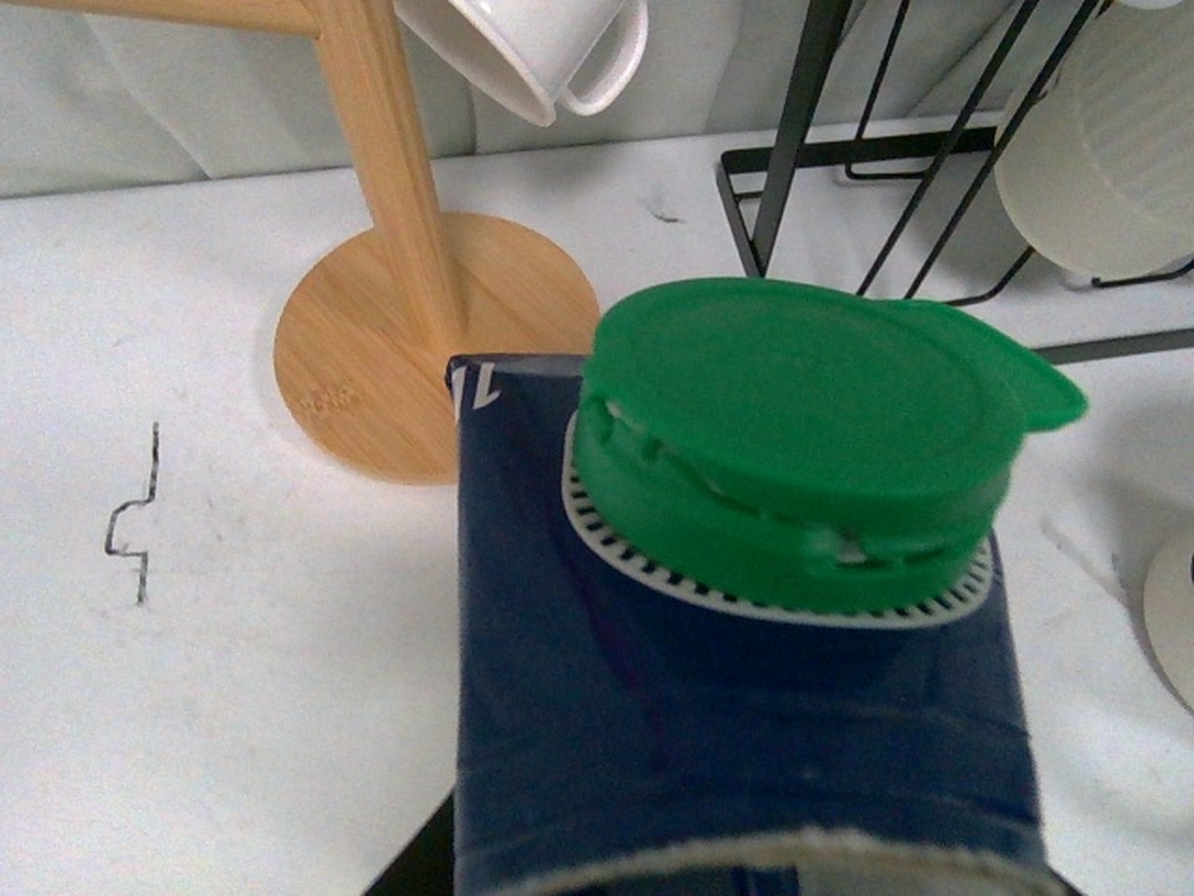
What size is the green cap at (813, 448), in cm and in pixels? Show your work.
True size ≈ 3.6 cm
Edges: (577, 416), (1009, 476)
Size in pixels = √((1009 − 577)² + (476 − 416)²) = 436 px
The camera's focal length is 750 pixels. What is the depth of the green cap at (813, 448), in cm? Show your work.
Depth = focal length × true size ÷ size in pixels = 750 × 3.6 ÷ 436 = 6.2 cm
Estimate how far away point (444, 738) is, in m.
0.23
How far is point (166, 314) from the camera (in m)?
0.31
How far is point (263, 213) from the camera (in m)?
0.33
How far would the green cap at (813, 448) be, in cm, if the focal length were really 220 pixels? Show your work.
Depth = focal length × true size ÷ size in pixels = 220 × 3.6 ÷ 436 = 1.8 cm
